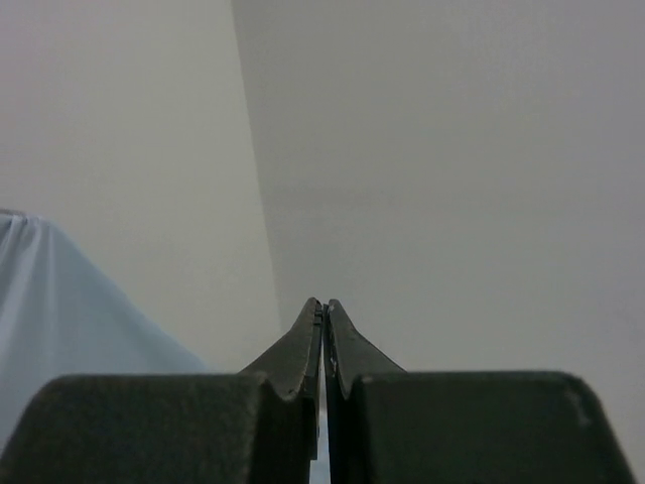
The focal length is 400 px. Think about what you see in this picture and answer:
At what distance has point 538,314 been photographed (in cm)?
67.7

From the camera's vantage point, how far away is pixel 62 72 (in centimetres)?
68.5

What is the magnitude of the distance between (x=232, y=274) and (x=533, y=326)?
0.710 m

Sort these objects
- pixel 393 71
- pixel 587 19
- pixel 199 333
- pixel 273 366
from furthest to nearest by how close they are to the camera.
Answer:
1. pixel 199 333
2. pixel 393 71
3. pixel 587 19
4. pixel 273 366

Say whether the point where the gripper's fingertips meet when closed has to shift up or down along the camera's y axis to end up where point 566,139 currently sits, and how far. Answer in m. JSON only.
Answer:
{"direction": "up", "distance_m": 0.178}

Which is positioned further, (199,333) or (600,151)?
(199,333)

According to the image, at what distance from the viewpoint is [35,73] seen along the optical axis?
2.139ft

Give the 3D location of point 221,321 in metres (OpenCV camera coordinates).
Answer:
(-0.278, 0.200, 1.038)

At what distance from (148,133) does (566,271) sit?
83.3 cm

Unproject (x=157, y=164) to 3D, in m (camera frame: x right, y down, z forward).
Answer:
(-0.368, -0.173, 0.856)

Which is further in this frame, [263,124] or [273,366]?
[263,124]

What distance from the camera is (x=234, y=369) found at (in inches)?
42.73

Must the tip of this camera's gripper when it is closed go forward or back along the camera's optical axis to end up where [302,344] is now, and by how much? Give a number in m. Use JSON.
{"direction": "back", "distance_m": 0.052}

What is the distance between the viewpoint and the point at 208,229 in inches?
38.30

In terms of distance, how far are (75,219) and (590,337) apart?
0.911m

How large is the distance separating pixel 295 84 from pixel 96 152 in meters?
0.448

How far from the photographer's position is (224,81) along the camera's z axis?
0.957 m

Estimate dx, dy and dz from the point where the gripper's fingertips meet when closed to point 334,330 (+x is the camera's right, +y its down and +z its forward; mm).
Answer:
(4, 0, -41)

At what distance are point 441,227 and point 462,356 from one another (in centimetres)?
27.2

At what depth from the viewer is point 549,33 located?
0.557 meters

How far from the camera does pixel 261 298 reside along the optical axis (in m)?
1.126

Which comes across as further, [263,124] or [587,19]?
[263,124]

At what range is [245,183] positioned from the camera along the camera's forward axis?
1039 mm

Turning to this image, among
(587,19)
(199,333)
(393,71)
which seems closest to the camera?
(587,19)

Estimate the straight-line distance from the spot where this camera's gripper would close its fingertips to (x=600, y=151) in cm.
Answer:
58.2

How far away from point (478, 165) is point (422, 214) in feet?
0.477

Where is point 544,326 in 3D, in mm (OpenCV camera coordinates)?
(374, 140, 676)
